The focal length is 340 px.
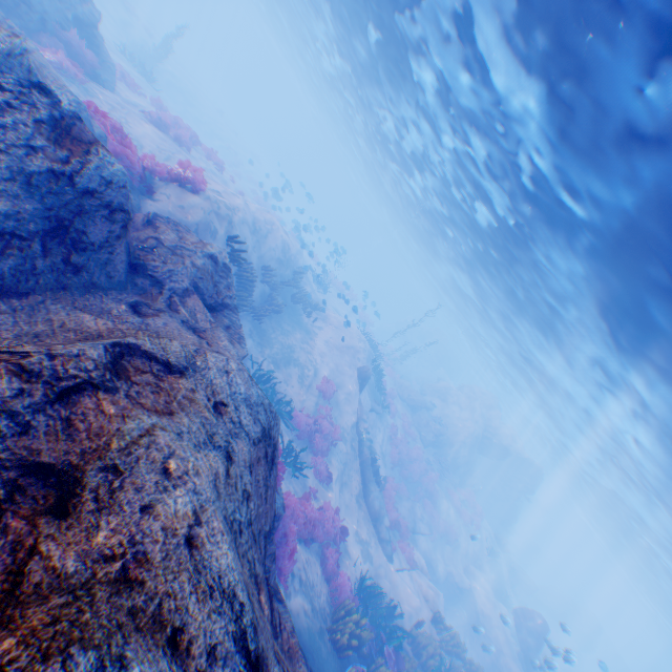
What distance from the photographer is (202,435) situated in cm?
323

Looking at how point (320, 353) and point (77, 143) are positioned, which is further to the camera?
point (320, 353)

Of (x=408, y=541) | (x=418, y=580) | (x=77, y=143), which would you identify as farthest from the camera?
(x=408, y=541)

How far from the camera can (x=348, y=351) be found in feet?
72.3

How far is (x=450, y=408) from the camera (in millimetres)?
33500

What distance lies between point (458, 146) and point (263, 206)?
2228 cm

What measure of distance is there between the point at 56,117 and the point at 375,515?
56.5 ft

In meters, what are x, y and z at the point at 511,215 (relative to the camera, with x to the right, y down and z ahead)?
(7.82, -5.34, 14.94)

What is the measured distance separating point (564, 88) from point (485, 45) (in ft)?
10.7

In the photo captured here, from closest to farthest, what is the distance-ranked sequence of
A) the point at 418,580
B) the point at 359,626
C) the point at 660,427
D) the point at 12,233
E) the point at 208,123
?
the point at 12,233 → the point at 359,626 → the point at 660,427 → the point at 418,580 → the point at 208,123

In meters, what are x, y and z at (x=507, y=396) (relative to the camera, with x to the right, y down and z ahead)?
(26.04, 9.16, 50.97)

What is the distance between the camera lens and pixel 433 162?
66.1 ft

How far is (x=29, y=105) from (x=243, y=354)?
464 cm

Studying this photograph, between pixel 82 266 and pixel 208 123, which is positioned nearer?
pixel 82 266

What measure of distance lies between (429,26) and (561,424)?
31.0 meters

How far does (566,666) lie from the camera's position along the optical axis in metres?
29.5

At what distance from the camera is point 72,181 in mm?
4531

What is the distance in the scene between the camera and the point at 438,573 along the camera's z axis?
22.7m

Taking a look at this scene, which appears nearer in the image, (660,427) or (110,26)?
(660,427)

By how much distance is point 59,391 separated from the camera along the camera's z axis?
265cm

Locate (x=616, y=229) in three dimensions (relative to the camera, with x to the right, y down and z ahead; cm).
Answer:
(799, -303, 955)

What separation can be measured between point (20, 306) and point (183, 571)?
3.66 m

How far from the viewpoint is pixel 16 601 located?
1.65 metres
